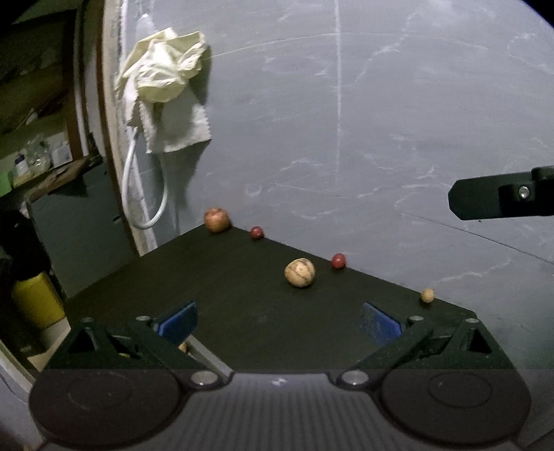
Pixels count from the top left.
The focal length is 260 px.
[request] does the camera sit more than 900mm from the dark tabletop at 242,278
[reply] No
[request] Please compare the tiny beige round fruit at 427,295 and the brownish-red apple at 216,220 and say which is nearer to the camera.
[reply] The tiny beige round fruit
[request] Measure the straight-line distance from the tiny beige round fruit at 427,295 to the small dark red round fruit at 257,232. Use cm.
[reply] 39.5cm
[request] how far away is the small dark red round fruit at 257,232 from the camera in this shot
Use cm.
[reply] 60.5cm
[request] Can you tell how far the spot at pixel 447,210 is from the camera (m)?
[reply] 0.351m
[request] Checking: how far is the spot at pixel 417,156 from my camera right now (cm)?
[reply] 34.8cm
